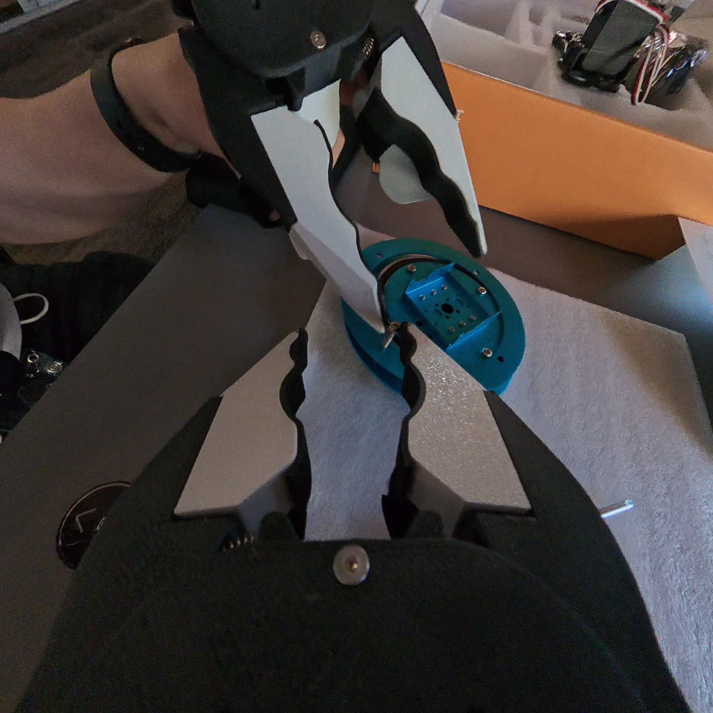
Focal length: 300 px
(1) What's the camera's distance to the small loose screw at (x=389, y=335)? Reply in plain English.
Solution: Around 15.9cm.
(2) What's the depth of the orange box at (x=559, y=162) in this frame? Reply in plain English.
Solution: Estimated at 23.1cm.
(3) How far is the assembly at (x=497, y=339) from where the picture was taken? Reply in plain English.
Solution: About 18.6cm.
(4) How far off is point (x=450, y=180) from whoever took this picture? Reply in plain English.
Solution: The depth is 14.4cm.
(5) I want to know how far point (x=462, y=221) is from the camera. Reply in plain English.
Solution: It's about 15.4cm away.
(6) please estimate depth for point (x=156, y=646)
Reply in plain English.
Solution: It's 4.2cm away.
